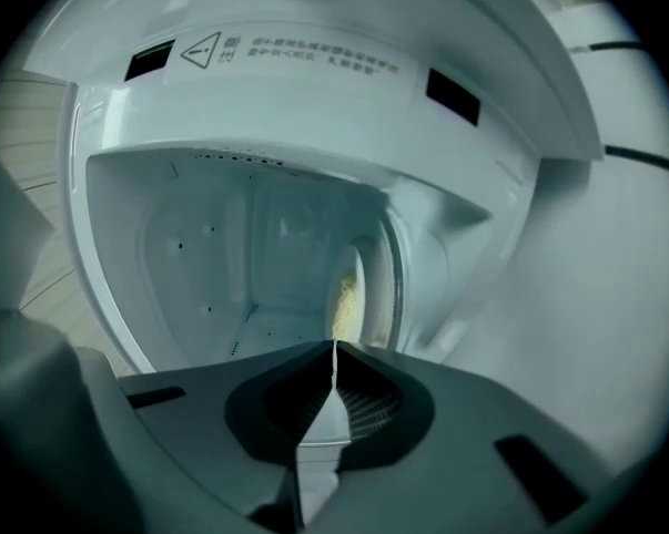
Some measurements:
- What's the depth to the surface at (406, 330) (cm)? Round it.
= 10
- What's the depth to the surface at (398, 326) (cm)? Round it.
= 10
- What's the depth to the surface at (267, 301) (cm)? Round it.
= 33
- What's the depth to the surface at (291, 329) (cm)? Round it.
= 32
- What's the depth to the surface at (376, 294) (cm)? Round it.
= 13
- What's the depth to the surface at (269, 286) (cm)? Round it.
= 32
